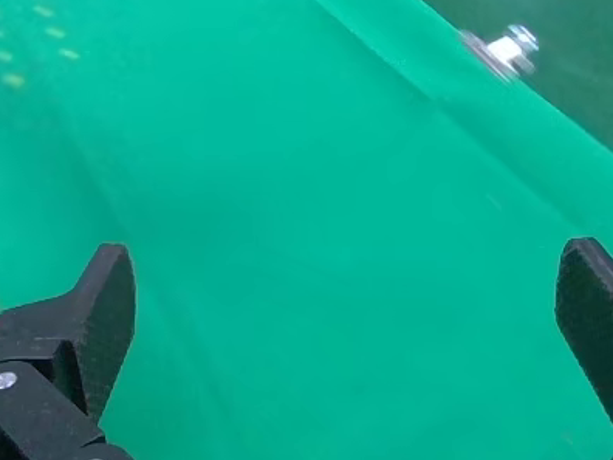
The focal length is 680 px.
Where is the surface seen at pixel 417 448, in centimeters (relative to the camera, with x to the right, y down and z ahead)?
(7.8, 15.4, 47.8)

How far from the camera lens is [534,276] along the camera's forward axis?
530mm

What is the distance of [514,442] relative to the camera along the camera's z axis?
0.465 meters

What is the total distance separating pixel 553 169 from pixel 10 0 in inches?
30.10

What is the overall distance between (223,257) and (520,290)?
25.5 cm

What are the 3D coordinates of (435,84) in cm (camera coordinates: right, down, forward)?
(12.8, -14.4, 66.9)

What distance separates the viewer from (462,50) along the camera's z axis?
685 mm

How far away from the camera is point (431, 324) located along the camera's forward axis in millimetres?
527

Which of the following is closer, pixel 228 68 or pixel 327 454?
pixel 327 454

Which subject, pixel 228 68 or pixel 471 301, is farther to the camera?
pixel 228 68

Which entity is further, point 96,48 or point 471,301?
point 96,48

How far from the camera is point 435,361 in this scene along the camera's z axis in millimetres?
509

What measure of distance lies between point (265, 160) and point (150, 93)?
18.4cm

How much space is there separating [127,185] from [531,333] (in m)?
0.409

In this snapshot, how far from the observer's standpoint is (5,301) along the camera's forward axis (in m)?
0.616

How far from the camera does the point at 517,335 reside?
1.660 ft

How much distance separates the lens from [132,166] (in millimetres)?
694

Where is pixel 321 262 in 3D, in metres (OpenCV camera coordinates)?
(0.013, 0.028, 0.582)

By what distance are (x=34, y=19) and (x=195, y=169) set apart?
0.398 meters

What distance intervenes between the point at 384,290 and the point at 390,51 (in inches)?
11.18

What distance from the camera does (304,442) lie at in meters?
0.498
